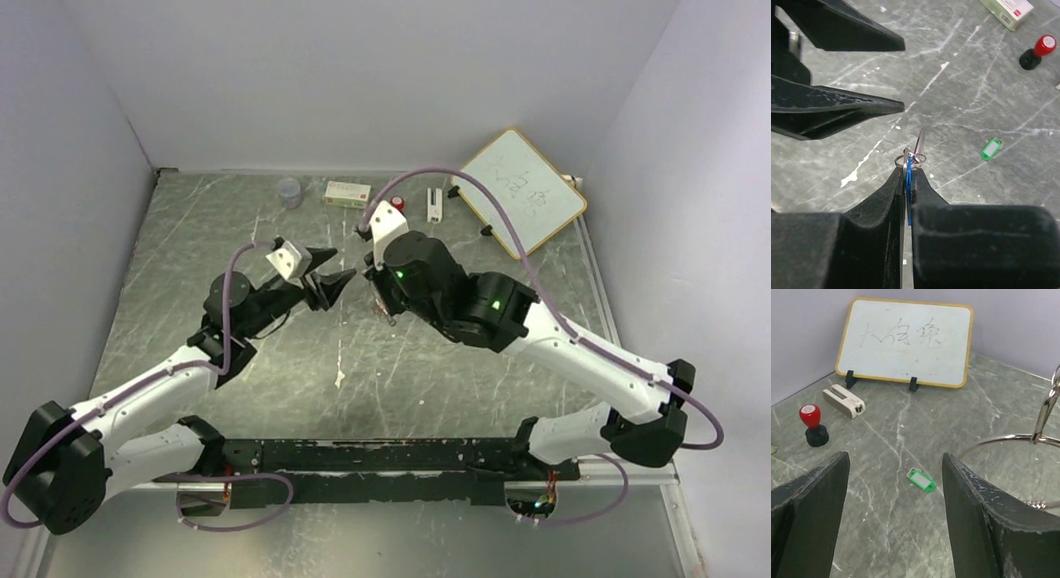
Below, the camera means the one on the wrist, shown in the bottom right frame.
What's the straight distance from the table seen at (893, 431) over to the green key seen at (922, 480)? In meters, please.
About 0.129 m.
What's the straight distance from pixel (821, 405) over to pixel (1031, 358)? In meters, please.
About 0.535 m.
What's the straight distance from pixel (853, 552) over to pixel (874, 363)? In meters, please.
About 0.415 m.
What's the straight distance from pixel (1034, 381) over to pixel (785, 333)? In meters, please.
About 0.568 m.
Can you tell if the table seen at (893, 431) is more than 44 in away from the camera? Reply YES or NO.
NO.
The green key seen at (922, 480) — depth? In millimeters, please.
About 462 mm.
